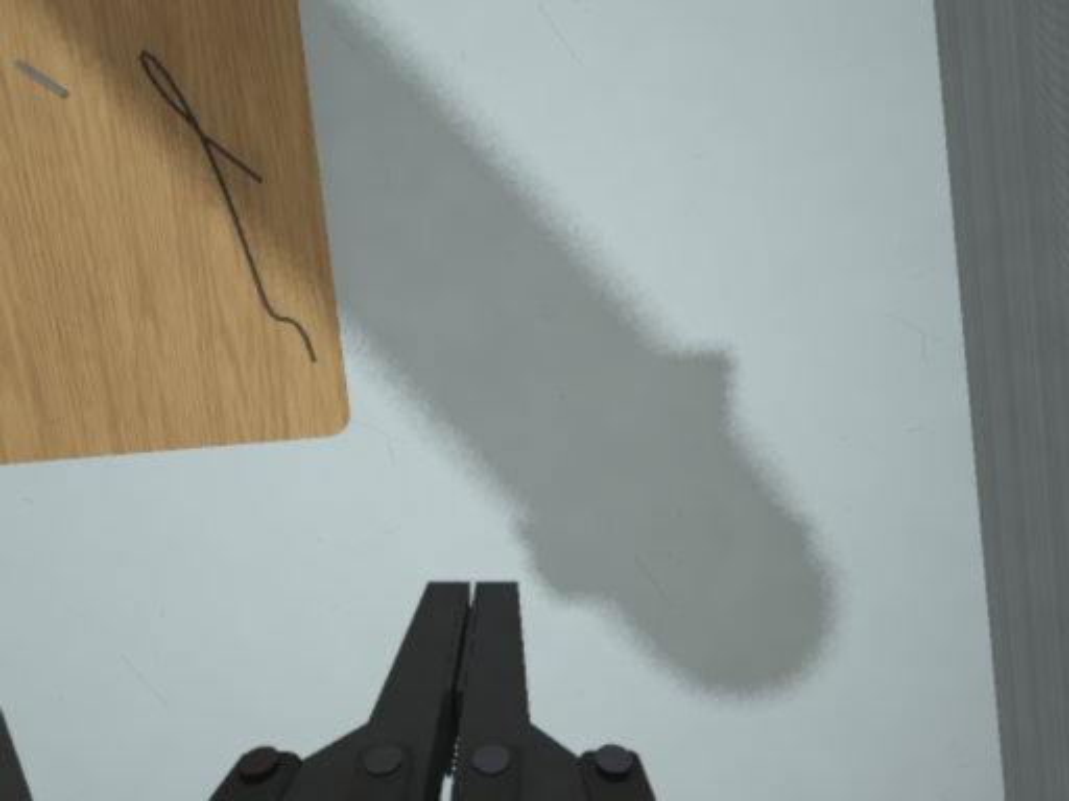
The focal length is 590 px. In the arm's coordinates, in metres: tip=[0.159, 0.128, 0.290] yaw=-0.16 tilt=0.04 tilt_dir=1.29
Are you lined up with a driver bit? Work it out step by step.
Driver bit: at (40, 78)
Spot straight below the gripper: (504, 416)
Offset right in the picture ≈ -0.268 m
Offset up in the picture ≈ 0.198 m
Picture right, in the arm's axes = (cos(yaw), sin(yaw)) = (cos(-0.16), sin(-0.16)) = (0.987, -0.159)
Picture up, in the arm's axes = (-sin(yaw), cos(yaw)) = (0.159, 0.987)
Move = offset right * picture right + offset up * picture up = -0.268 * (0.987, -0.159) + 0.198 * (0.159, 0.987) = (-0.233, 0.238) m
New position = tip + move = (0.159, 0.128) + (-0.233, 0.238) = (-0.074, 0.366) m
Distance to move = sqrt((-0.233)^2 + 0.238^2) = 0.333 m
Lined up (within 0.02 m)? 0.333 >= 0.02, so no
